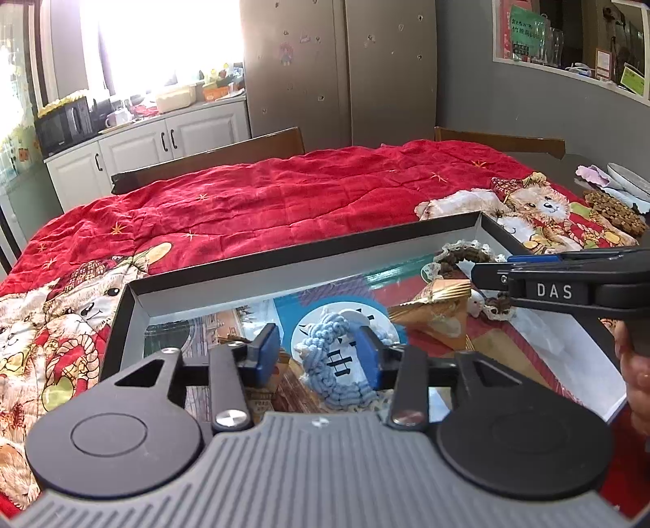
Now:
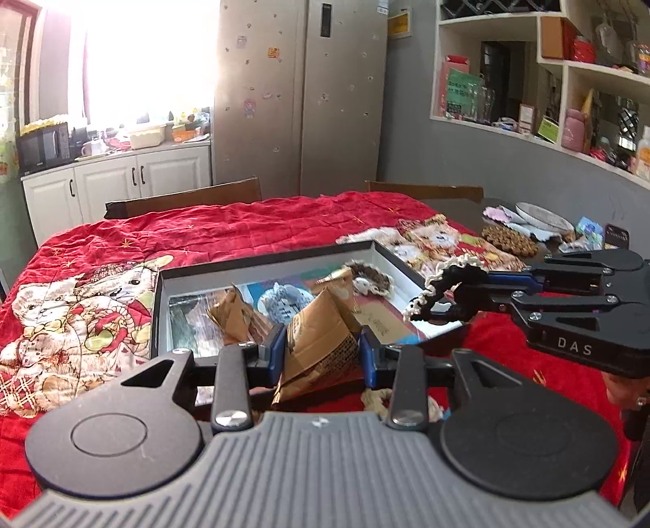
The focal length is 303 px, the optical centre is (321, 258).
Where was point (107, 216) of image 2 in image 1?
[113, 191]
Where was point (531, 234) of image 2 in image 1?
[633, 205]
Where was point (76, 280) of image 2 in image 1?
[49, 289]
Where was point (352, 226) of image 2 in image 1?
[433, 186]
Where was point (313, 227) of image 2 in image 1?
[378, 189]
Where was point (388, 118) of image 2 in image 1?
[445, 62]
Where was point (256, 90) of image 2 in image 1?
[291, 34]
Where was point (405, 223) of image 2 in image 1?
[500, 183]
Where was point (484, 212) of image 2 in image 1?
[577, 172]
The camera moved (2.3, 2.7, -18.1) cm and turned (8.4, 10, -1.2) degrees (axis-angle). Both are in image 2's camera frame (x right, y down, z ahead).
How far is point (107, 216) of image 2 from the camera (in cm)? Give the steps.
Match in image 1: (113, 191)
Lens distortion: too large to triangulate
Estimated depth ≈ 67.1 cm
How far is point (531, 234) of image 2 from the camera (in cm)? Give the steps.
Match in image 1: (633, 205)
Lens distortion: too large to triangulate
Estimated depth ≈ 65.8 cm
